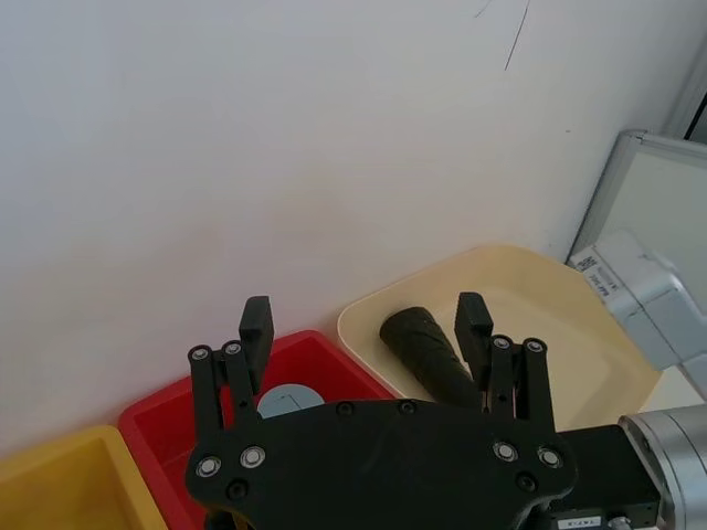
The camera is separated from pixel column 419, row 321 by 19 in.
In the depth comparison of pixel column 445, row 60 and pixel column 542, row 110, the closer one is pixel column 445, row 60.
The 3D distance between pixel column 419, row 321 and the cream tray at pixel column 574, row 320 comes to 10 in.
Pixel column 62, row 245 and pixel column 460, row 118 are 14 in apart.
From the camera's viewpoint, the closer of the cream tray at pixel column 574, row 320 and pixel column 256, row 38 is pixel column 256, row 38.
The distance separating pixel column 256, row 38 and pixel column 445, row 60 is roughly 8 in.
